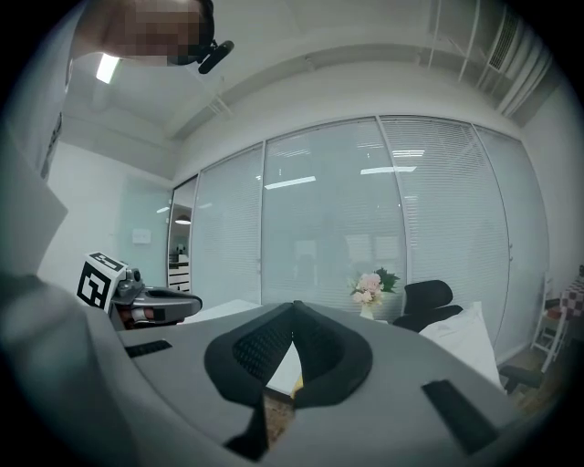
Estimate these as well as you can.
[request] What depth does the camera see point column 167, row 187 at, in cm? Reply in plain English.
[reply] Roughly 180.0 cm.
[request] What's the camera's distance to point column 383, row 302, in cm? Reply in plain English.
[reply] 73.1 cm.
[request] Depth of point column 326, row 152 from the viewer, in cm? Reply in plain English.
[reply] About 99.0 cm.
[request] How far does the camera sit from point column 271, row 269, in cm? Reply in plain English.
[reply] Depth: 103.1 cm.
